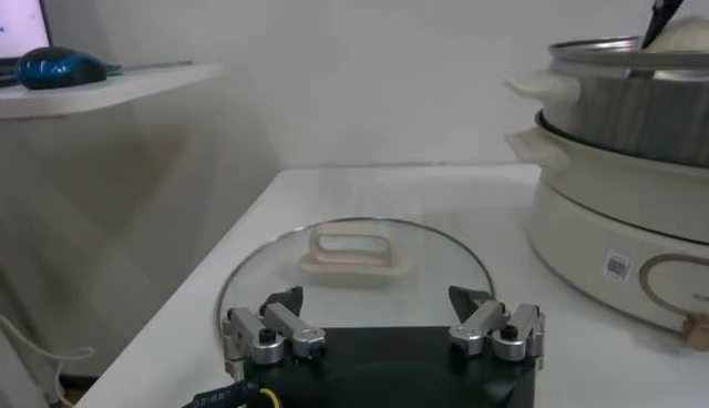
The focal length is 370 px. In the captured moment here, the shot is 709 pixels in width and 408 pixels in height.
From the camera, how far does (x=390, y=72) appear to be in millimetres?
641

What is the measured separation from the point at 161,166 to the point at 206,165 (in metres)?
0.103

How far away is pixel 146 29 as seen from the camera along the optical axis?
2.150ft

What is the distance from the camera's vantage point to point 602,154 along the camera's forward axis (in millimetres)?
287

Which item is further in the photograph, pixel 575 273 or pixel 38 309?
pixel 38 309

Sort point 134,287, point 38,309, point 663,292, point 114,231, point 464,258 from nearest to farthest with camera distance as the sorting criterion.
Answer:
point 663,292
point 464,258
point 114,231
point 134,287
point 38,309

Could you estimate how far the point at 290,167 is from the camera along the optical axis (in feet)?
2.431

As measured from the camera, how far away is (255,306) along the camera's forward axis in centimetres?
36.6

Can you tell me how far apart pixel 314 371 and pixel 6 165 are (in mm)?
1033

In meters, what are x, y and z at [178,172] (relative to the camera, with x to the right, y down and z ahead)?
(-0.381, -0.074, 0.770)

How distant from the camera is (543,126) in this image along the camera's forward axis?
35.6 centimetres

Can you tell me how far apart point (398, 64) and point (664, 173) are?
0.463 meters

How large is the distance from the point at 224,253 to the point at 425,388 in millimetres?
386

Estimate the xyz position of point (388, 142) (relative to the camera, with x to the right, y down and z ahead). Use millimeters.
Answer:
(58, -124, 696)

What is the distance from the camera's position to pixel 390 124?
68.0 centimetres

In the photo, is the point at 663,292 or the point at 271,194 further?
the point at 271,194

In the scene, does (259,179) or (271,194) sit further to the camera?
(259,179)

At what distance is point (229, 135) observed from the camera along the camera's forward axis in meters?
0.725

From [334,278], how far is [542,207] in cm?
23.5

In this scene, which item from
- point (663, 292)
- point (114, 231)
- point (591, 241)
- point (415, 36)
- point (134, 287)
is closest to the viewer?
point (663, 292)

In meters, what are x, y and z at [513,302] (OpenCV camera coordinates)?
(0.150, 0.091, 0.350)

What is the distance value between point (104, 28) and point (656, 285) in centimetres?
88.8

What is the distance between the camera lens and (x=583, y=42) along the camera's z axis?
0.420m
